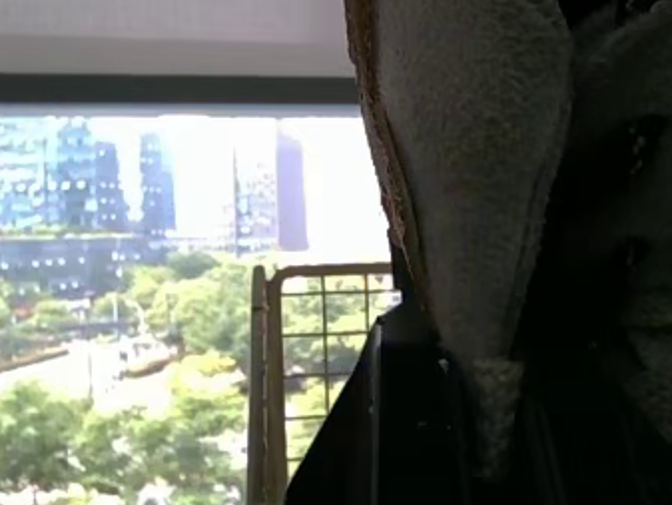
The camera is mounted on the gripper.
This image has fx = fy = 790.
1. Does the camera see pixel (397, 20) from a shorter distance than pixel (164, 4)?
yes
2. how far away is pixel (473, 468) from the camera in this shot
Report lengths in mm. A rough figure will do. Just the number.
72
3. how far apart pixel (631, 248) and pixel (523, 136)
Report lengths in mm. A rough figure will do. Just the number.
20
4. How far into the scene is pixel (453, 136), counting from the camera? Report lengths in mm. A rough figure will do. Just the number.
71
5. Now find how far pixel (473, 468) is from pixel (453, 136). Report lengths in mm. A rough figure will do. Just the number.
30
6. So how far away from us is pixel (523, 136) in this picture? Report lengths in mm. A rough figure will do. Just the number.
68
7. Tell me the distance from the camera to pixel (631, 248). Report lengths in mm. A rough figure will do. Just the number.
80
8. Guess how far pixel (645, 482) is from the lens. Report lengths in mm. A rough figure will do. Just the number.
66
